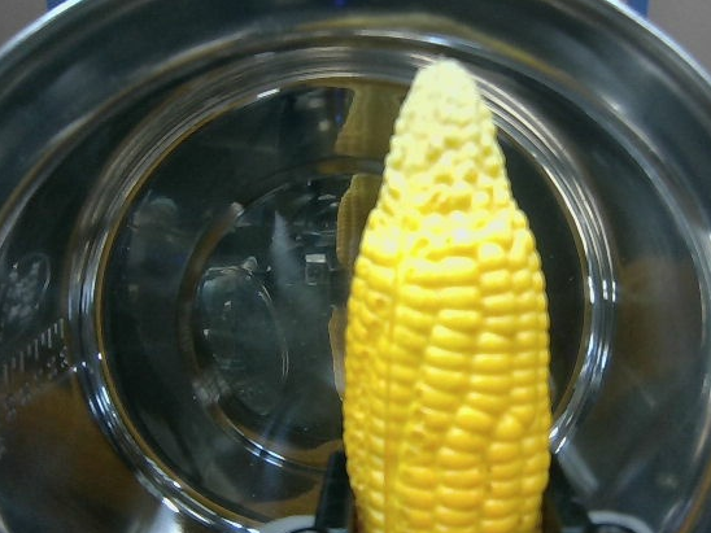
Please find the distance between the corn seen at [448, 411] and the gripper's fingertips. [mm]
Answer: 54
